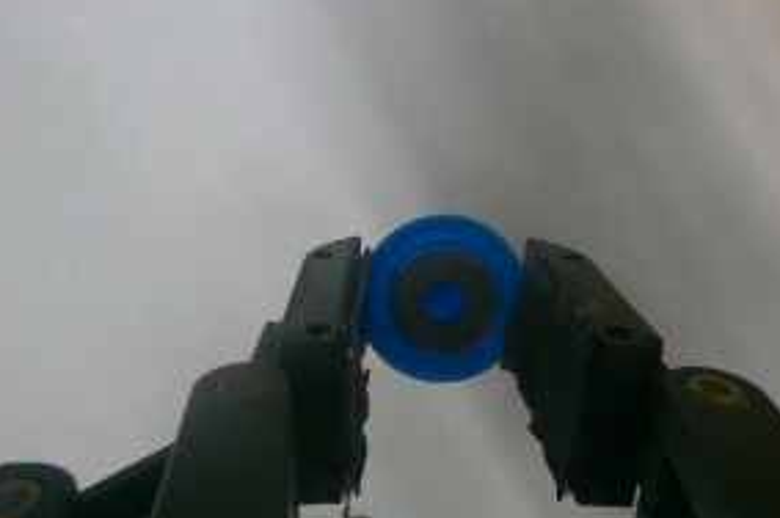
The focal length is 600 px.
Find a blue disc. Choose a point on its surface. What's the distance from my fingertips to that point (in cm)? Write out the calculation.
Where the fingertips would meet: at (429, 293), depth ~ 11.2 cm
Blue disc: at (445, 265), depth ~ 8.4 cm
Forward = object depth - fingertip depth = 8.4 - 11.2 = -2.8 cm
Right of the fingertips ~ 0.0 cm
Down from the fingertips ~ -0.5 cm
Distance = sqrt(forward**2 + right**2 + down**2) = sqrt((-2.8)**2 + 0.0**2 + (-0.5)**2) = 2.8 cm
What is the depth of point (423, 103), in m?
0.169
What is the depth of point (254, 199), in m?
0.170
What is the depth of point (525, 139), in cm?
17.0
